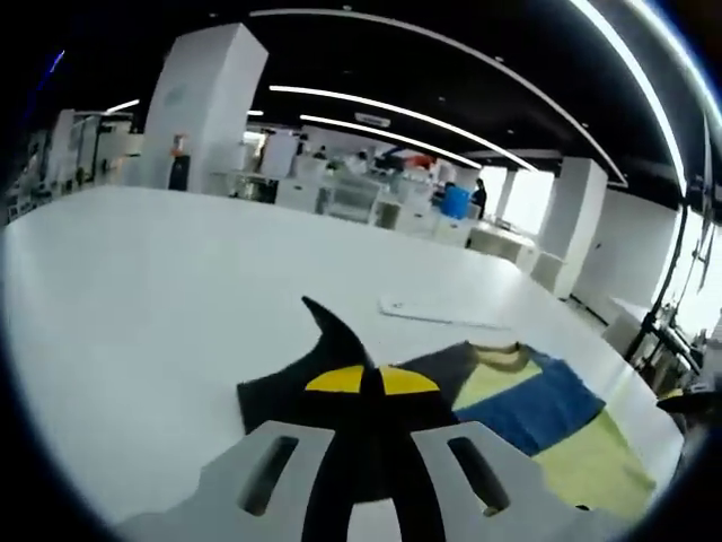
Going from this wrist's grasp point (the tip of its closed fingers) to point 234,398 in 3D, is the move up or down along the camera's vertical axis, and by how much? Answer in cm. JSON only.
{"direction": "down", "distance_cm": 7.0}

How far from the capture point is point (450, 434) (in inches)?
2.42

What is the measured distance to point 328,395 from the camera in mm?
90

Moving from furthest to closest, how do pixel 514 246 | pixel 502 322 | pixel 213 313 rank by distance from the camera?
pixel 514 246 > pixel 502 322 > pixel 213 313

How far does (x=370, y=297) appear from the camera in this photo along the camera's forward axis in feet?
1.349

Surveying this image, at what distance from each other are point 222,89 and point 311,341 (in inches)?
114.78

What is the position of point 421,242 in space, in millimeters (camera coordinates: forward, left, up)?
(900, -193, 96)

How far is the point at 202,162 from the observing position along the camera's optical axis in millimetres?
1831

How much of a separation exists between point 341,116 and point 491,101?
372.8 centimetres

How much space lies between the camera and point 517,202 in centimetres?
474.8

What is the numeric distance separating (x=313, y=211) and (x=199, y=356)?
6.650ft

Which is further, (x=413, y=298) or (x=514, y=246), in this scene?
(x=514, y=246)

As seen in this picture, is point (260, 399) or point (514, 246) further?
point (514, 246)

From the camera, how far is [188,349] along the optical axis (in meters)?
0.197

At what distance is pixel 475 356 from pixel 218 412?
327 millimetres

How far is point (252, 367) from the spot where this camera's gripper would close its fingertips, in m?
0.156

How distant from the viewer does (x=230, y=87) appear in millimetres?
1810

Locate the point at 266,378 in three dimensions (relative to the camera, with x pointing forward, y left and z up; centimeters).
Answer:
(19.8, 10.0, -10.8)

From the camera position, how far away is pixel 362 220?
2170mm

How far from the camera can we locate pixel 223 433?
0.439ft

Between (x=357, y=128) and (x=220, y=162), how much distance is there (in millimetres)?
4230

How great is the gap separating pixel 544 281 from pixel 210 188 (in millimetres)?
4854

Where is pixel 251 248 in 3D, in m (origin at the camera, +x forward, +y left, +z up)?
(0.469, 0.257, 0.039)

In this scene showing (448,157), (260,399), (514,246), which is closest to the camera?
(260,399)

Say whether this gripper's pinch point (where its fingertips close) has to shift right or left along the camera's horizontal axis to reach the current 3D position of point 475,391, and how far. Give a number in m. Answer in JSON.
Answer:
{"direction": "right", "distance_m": 0.130}

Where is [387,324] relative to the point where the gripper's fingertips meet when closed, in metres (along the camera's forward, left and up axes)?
(0.223, -0.027, -0.034)

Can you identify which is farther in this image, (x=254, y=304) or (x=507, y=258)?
(x=507, y=258)
